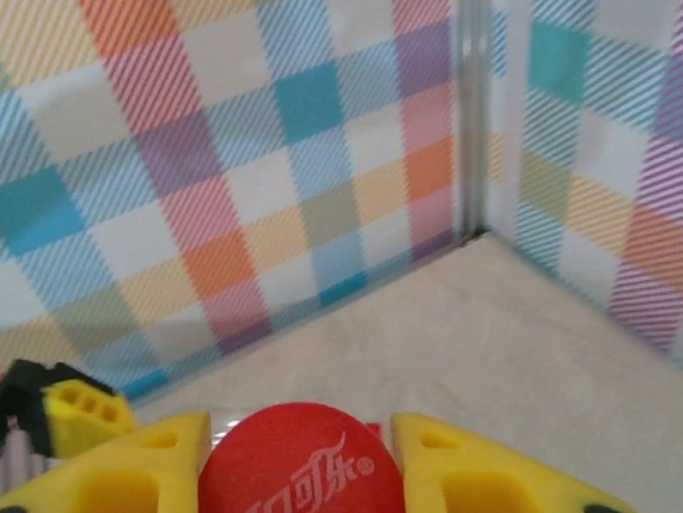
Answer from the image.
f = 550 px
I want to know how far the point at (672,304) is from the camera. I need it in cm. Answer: Approximately 67.4 centimetres.
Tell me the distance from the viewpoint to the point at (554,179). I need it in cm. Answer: The camera is 75.5 centimetres from the point at (554,179).
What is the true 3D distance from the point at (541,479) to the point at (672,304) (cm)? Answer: roughly 70.0 centimetres
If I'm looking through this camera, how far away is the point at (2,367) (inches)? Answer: Maybe 25.9 inches.
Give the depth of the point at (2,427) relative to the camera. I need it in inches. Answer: Roughly 11.2 inches.
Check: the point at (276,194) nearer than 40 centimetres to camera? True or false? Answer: False
